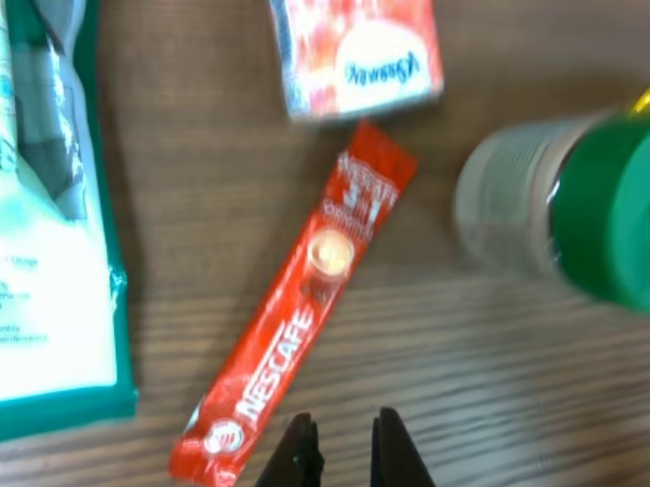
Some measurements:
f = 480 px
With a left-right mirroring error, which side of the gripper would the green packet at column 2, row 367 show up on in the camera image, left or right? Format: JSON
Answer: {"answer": "right"}
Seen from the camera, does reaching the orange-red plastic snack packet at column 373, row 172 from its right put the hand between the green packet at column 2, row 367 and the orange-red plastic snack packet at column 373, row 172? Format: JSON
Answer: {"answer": "no"}
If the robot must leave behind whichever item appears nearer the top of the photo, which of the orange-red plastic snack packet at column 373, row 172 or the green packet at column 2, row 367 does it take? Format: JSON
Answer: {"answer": "the green packet"}
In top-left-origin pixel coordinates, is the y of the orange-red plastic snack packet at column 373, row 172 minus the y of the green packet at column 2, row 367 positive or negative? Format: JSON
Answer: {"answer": "negative"}
